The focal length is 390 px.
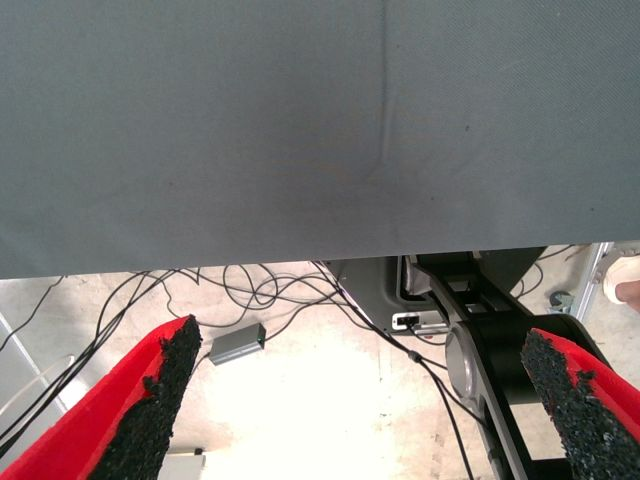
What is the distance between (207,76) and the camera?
0.198 metres

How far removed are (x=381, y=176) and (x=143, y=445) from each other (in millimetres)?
190

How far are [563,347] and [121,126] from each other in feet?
0.733

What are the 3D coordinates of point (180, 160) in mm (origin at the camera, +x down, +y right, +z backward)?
(-48, -83, -221)

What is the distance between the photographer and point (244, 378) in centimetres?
159.2

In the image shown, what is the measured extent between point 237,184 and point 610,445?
20.4 cm

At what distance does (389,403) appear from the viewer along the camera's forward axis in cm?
170.1

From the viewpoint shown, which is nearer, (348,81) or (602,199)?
(348,81)

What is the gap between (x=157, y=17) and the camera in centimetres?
18.3

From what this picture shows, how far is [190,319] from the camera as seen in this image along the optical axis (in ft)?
0.299

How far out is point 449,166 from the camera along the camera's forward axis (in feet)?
0.751

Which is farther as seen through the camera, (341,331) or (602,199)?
(341,331)

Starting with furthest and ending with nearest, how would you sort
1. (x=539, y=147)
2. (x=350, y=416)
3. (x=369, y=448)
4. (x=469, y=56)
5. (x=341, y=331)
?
(x=369, y=448), (x=350, y=416), (x=341, y=331), (x=539, y=147), (x=469, y=56)

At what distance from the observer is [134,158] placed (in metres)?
0.219

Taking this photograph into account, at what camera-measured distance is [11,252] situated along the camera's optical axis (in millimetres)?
249

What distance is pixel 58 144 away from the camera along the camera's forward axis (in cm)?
21.4

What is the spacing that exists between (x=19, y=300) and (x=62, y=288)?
0.143 meters

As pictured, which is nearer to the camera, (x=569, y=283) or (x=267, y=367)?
(x=569, y=283)

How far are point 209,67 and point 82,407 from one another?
17.7 centimetres

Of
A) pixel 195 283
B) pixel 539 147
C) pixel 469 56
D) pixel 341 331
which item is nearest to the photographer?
pixel 469 56

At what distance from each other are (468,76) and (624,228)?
0.510 feet

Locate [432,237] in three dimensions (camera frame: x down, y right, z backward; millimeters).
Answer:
(-4, 69, -254)

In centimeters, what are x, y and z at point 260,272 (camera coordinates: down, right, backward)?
(9.7, -22.4, -132.0)
